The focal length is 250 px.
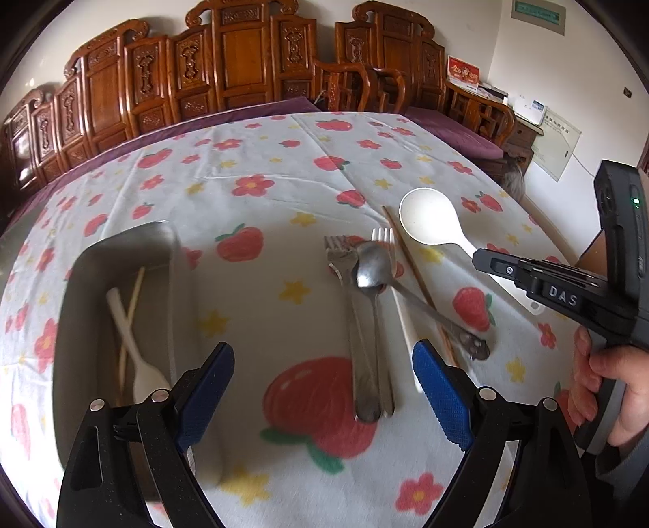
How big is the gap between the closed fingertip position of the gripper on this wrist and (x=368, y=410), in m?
0.069

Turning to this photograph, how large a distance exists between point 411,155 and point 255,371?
427mm

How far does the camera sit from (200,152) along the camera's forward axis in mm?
373

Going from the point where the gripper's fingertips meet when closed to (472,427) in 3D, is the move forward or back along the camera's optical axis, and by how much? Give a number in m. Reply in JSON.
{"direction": "back", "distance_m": 0.071}

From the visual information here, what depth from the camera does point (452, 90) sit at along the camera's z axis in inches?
40.48

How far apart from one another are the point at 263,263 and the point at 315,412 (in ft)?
0.453

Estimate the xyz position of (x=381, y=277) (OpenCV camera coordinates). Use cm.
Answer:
(4.9, 0.1, 21.1)

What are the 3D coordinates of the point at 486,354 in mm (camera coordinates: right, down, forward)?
(144, 69, 179)

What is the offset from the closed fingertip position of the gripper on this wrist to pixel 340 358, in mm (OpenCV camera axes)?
(13, 26, 47)

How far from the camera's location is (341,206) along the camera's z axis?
0.938ft

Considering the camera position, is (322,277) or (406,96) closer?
(322,277)

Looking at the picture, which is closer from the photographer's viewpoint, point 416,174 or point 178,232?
point 178,232

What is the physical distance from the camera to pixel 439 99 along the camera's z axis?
3.657 ft

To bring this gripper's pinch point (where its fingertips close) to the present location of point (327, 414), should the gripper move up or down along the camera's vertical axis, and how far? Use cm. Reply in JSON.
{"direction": "down", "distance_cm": 5.9}

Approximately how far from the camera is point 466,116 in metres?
1.004

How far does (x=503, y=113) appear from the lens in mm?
808

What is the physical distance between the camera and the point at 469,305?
212 mm

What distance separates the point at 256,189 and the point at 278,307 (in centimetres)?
17.6

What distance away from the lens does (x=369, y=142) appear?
41.8cm

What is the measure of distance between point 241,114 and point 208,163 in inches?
26.80

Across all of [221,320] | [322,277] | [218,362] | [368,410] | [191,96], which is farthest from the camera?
[191,96]

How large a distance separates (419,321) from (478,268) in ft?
0.225

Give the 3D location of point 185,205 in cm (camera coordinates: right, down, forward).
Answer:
(-17.9, -9.1, 27.7)

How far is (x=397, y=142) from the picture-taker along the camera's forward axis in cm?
43.7

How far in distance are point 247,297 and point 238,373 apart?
6.6 centimetres

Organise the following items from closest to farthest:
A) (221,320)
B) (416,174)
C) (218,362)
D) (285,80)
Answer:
(218,362) → (221,320) → (416,174) → (285,80)

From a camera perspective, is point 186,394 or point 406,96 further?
point 406,96
